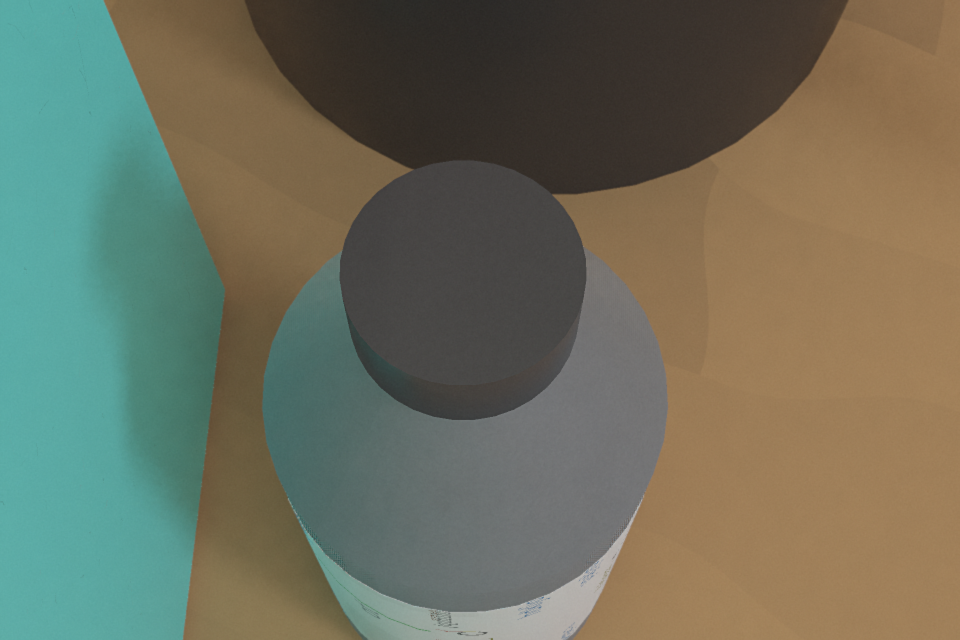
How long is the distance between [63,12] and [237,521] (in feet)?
0.453

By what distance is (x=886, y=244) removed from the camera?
0.328 meters

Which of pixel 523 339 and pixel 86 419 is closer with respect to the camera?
pixel 523 339

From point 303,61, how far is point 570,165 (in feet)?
0.222

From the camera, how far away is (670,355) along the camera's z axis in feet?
1.038

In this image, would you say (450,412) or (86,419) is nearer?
(450,412)

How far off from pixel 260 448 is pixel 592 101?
10.7 centimetres

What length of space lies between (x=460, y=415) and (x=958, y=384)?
18.4 centimetres

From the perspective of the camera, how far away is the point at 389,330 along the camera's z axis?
0.529 feet

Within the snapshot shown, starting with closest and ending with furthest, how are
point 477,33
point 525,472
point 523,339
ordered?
point 523,339
point 525,472
point 477,33

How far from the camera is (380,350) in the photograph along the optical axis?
0.526ft

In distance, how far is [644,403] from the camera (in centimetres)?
19.8

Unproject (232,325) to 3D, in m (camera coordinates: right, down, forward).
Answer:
(-0.058, 0.001, 0.319)

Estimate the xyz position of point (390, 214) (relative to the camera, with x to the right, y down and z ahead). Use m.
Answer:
(-0.011, -0.013, 0.167)

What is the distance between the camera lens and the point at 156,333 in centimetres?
25.6

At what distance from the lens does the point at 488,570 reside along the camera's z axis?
7.53 inches

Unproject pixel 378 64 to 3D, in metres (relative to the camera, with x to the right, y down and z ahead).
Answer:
(-0.022, -0.055, 0.295)

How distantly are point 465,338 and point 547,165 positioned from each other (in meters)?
0.163

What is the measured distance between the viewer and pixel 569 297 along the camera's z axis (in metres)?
0.163

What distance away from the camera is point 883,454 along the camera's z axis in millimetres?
307

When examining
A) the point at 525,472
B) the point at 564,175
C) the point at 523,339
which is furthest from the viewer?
the point at 564,175

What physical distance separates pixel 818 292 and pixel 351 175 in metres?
0.116
